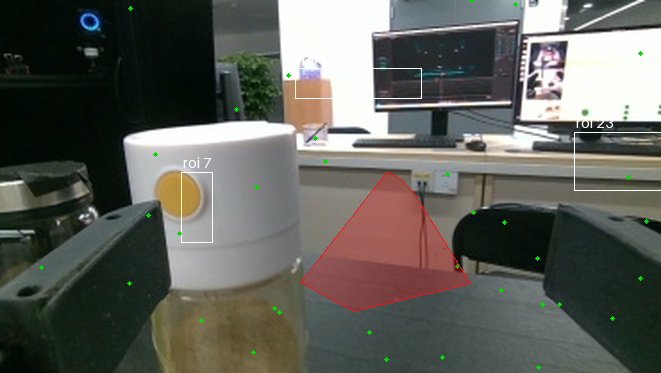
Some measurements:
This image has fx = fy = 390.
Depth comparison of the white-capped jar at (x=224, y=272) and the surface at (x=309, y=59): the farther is the surface at (x=309, y=59).
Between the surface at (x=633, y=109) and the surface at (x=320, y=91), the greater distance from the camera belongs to the surface at (x=320, y=91).
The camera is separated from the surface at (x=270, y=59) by 4.79 m.
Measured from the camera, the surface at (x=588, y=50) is 1.45 m away.
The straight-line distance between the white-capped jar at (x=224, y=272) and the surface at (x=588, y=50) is 1.74 m.
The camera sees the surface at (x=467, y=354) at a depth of 0.21 m.
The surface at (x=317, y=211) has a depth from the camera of 1.67 m.
